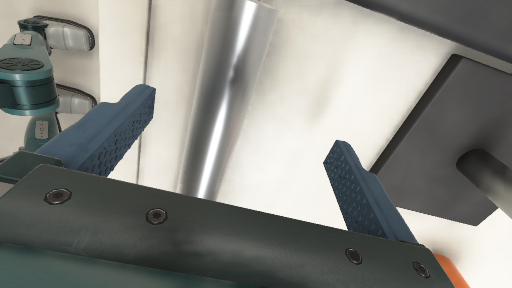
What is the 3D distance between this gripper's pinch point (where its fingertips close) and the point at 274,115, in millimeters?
47

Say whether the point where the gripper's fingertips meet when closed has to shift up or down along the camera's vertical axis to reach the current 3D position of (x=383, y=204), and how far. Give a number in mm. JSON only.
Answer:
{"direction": "down", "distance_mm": 36}

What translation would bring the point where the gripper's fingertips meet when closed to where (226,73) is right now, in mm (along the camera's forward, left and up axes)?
(-17, 11, 29)

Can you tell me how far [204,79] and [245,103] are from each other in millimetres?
28

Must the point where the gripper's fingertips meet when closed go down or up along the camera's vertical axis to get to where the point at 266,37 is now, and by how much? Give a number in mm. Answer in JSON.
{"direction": "up", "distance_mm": 47}

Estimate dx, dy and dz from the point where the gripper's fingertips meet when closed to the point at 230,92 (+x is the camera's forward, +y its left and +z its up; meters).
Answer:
(-0.011, 0.009, 0.020)

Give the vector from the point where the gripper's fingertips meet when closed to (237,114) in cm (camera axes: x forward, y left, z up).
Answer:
(0.1, 0.6, 0.9)

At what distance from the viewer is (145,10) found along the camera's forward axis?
5.93 inches

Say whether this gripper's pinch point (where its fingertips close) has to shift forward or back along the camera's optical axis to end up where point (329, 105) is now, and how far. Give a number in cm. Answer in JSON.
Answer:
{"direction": "forward", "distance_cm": 3.6}

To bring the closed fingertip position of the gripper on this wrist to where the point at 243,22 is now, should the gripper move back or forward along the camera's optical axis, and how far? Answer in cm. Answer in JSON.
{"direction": "back", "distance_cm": 3.0}

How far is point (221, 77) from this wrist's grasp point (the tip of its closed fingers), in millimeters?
34

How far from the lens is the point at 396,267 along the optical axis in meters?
0.066

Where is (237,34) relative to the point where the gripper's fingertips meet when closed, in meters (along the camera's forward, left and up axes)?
(-0.027, 0.004, 0.046)

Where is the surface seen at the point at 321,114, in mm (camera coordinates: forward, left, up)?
(193, -51, 23)

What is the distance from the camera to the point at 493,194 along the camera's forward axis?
0.557ft

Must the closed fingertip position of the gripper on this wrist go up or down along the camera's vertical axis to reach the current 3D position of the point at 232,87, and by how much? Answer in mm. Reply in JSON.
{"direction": "up", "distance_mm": 22}

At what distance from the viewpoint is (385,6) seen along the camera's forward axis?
0.134m

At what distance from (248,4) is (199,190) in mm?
125

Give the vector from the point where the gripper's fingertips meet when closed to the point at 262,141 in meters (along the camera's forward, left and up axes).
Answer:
(0.054, -0.011, -0.007)

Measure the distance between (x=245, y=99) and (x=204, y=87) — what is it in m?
0.025
